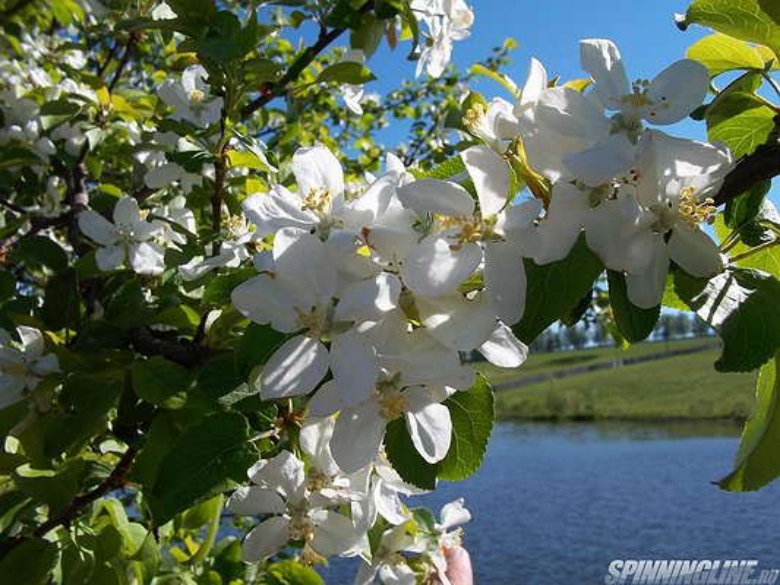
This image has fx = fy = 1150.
Need to know if the apple blossom cluster at pixel 618,165 is further from the camera than the green leaf at pixel 201,464.
No

Tell which is farther away: the brown branch at pixel 88,496 or the point at 477,167.
brown branch at pixel 88,496

Looking at this photo, what's the depth of the point at 220,391 (millimetres)? Leave out the unit.
485

The point at 479,208: less than 600 mm from camera?
Yes

What's the camera depth reading for the point at 672,174 (millimetres)? Leave out the unit.
404

Estimate how far the green leaf at pixel 201,464 lies from the brown branch at pixel 88,496 in the physical scene. Answer in millimetres. Leave out the unit.
160

